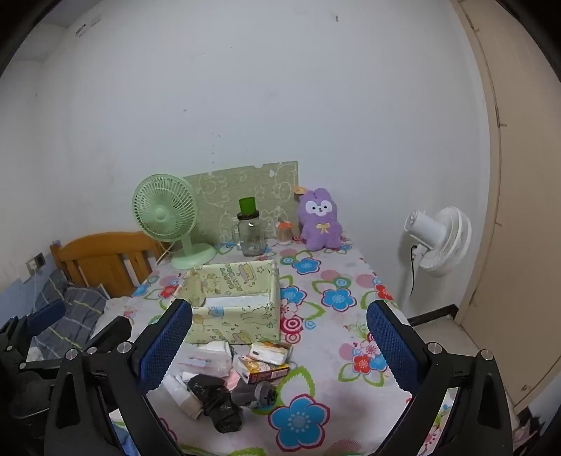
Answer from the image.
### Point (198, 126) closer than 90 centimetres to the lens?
yes

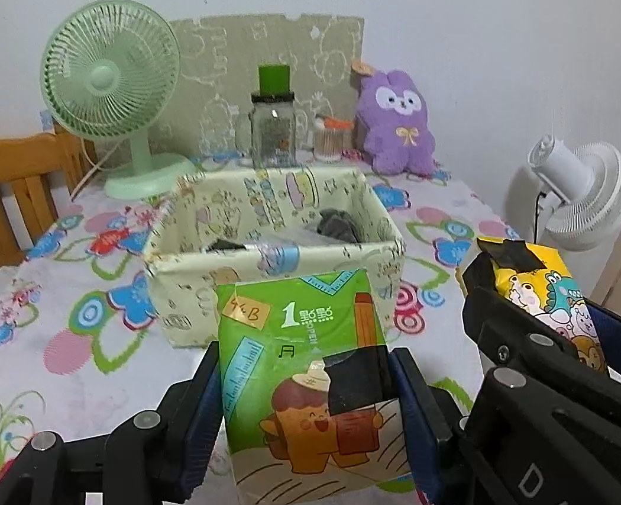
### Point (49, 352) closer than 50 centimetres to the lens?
yes

